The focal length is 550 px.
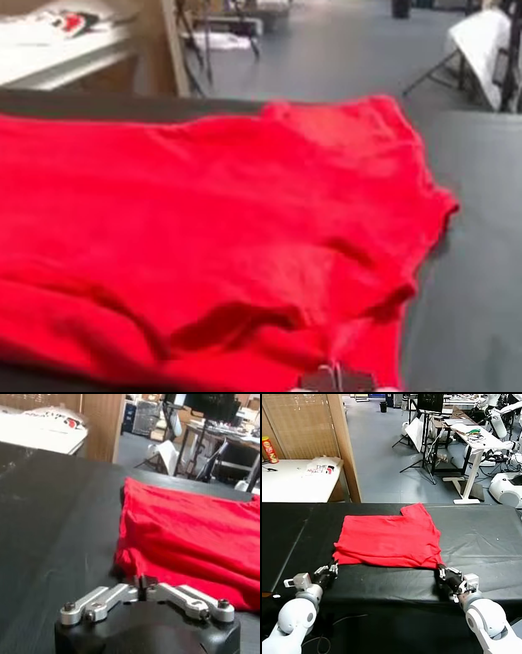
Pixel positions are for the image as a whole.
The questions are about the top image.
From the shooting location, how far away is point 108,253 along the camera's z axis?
355mm

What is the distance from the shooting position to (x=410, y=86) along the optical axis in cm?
336.3

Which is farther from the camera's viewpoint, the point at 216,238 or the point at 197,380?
the point at 216,238

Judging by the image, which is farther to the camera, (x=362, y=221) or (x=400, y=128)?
(x=400, y=128)

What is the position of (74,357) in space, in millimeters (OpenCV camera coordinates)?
(-92, 80, 273)

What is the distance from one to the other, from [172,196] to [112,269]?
10.3 centimetres

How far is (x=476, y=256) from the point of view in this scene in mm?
334

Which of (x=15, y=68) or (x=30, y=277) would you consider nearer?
(x=30, y=277)

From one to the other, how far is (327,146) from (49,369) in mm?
296

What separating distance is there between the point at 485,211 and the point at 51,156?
0.369m

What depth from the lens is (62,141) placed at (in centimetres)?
54.3

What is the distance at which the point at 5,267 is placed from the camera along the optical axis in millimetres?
333

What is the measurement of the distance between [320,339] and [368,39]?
15.747 feet

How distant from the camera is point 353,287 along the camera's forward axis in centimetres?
29.0

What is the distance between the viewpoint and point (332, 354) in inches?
9.95

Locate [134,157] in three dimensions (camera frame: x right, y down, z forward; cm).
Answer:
(-10.9, -3.2, 49.6)

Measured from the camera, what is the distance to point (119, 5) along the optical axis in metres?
1.238

